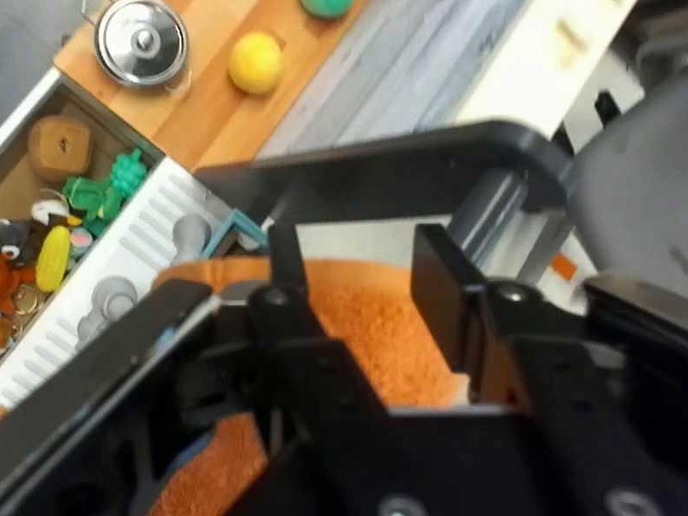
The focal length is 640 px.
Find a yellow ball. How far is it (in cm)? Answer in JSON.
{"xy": [255, 62], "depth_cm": 71.0}
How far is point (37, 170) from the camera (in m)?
0.730
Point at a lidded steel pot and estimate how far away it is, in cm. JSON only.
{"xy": [141, 41], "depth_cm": 68.8}
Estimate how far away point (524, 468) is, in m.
0.082
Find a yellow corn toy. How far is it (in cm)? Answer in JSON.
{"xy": [52, 258], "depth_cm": 73.7}
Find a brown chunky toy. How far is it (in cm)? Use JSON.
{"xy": [59, 149], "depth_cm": 72.2}
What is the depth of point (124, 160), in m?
0.773
